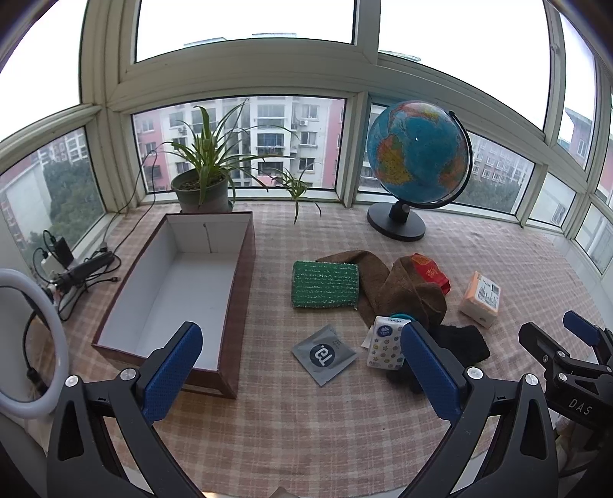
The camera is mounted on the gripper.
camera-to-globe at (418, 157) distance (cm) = 39
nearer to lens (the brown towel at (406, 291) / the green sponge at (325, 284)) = brown towel
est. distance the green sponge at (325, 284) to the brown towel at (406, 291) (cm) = 14
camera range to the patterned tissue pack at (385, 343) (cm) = 29
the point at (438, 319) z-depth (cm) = 34
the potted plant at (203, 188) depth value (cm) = 40
